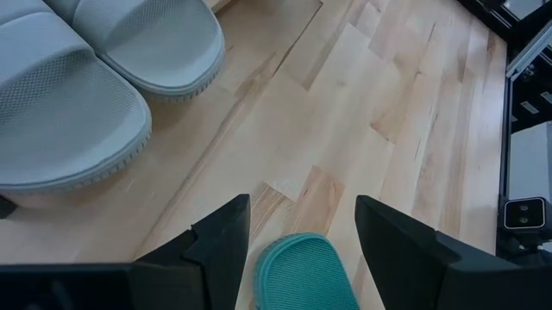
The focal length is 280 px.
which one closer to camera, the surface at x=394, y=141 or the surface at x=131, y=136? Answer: the surface at x=131, y=136
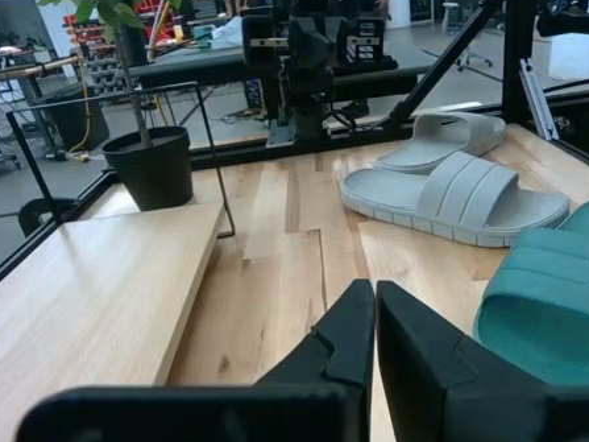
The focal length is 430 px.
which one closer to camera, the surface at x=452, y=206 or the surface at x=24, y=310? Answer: the surface at x=24, y=310
